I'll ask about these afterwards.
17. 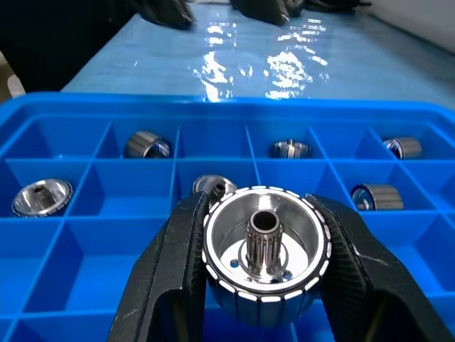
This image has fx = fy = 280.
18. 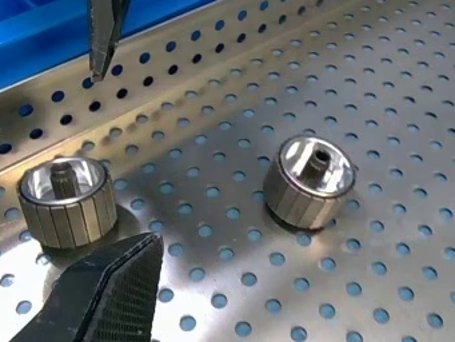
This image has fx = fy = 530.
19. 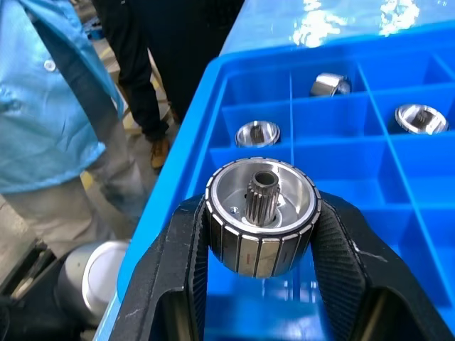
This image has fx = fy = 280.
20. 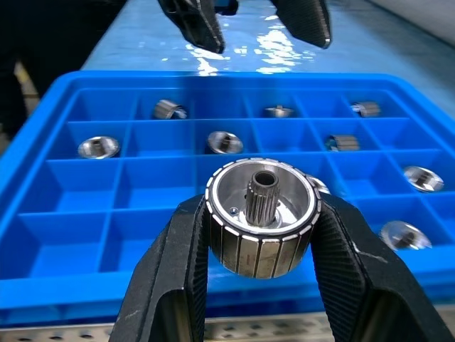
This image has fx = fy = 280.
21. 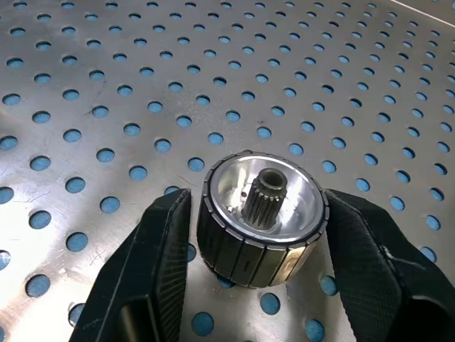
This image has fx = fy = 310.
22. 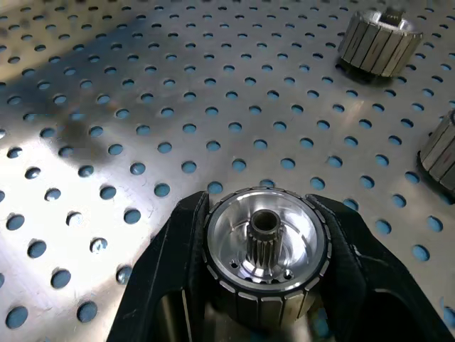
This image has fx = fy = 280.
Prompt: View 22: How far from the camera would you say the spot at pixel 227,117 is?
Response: The camera is 14 centimeters from the spot at pixel 227,117.

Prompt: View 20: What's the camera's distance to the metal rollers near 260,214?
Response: Depth: 8 centimeters.

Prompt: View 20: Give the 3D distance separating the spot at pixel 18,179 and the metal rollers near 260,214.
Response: Roughly 17 centimeters.

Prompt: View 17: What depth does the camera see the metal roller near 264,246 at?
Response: Looks like 7 centimeters.

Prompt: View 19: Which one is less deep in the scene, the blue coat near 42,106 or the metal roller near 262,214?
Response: It looks like the metal roller is nearer.

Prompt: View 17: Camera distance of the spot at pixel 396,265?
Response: Approximately 6 centimeters.

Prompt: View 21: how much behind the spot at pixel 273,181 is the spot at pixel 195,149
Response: About 4 centimeters.

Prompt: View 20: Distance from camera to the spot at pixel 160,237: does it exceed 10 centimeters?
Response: No

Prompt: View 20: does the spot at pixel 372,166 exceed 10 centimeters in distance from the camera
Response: Yes

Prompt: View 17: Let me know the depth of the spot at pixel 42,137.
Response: 21 centimeters or so.

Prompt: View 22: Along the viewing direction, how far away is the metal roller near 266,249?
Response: Estimated at 7 centimeters.

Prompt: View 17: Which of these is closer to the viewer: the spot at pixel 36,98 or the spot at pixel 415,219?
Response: That would be the spot at pixel 415,219.

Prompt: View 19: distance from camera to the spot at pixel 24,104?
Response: Around 44 centimeters.

